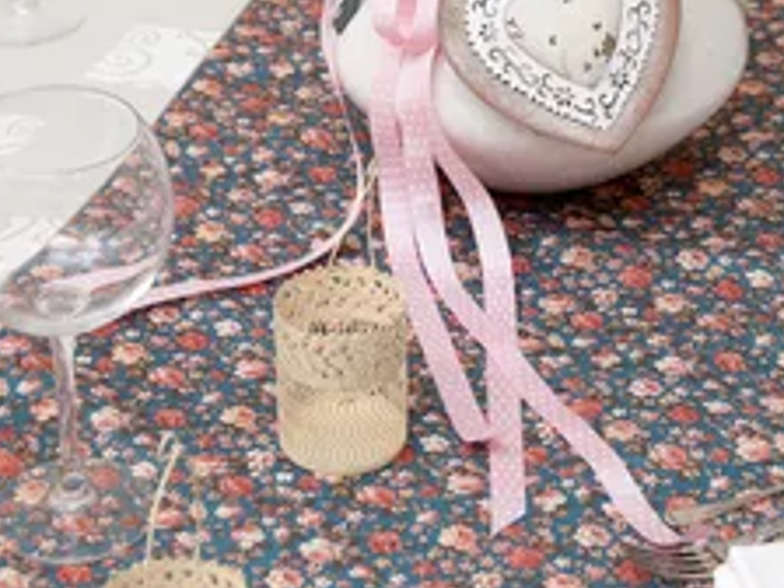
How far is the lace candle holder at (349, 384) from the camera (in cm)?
120.0
